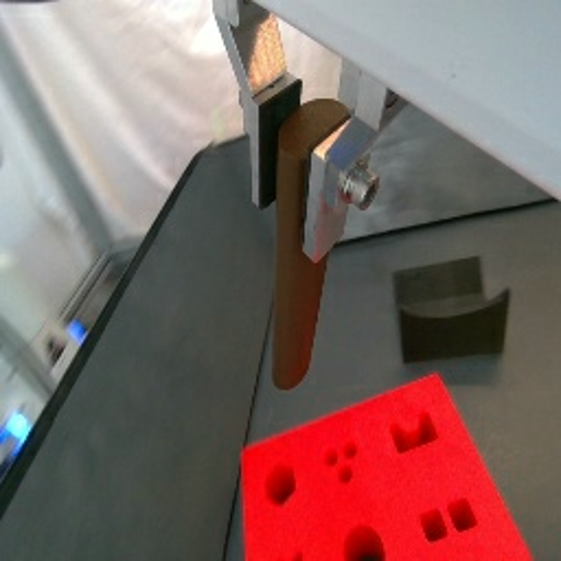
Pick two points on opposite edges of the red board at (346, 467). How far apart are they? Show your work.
True size: about 23.8 cm
Edges: (242, 467), (485, 467)
Size in the image = 485 - 242 = 243 px
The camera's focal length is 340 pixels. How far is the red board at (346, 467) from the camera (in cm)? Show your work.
Depth = focal length * true size / size in the image = 340 * 23.8 / 243 = 33.3 cm
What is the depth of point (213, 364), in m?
0.479
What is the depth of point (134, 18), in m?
0.707
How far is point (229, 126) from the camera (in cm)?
79.5
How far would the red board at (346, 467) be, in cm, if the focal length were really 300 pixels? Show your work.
Depth = focal length * true size / size in the image = 300 * 23.8 / 243 = 29.4 cm
